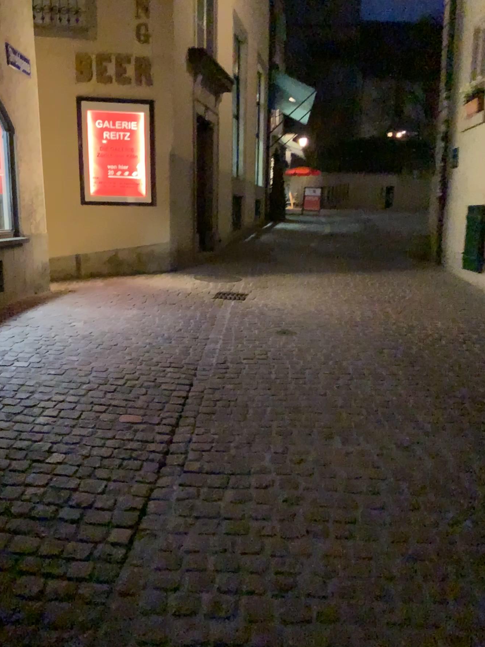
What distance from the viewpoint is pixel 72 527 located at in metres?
2.19

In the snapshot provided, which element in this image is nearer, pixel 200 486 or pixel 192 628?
pixel 192 628

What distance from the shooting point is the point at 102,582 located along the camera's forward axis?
1921 mm

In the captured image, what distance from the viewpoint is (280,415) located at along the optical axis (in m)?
3.34

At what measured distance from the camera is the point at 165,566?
2.02m

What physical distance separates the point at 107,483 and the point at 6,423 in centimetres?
83

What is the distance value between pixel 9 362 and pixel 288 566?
2659 mm

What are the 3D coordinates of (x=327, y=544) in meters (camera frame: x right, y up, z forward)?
(0.31, -0.81, 2.14)

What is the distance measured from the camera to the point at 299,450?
2889 millimetres

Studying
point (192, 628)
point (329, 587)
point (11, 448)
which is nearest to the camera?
point (192, 628)

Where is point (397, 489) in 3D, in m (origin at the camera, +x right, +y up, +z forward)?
(0.67, -0.72, 2.51)

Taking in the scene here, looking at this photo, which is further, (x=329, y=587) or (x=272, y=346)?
(x=272, y=346)

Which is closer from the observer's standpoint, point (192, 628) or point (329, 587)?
point (192, 628)

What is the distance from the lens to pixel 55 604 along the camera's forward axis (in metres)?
1.80

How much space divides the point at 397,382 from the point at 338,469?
4.43 ft

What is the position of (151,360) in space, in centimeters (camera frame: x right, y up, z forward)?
(-66, -27, 419)

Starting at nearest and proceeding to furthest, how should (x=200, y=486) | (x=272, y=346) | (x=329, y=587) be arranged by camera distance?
1. (x=329, y=587)
2. (x=200, y=486)
3. (x=272, y=346)

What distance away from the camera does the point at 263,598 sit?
1.86 meters

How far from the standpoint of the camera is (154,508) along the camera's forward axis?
2.37 m

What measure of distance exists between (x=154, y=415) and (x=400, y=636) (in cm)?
189

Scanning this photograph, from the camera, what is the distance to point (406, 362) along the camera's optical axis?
14.0ft

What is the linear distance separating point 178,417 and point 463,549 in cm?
167

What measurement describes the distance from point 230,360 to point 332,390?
0.90 m
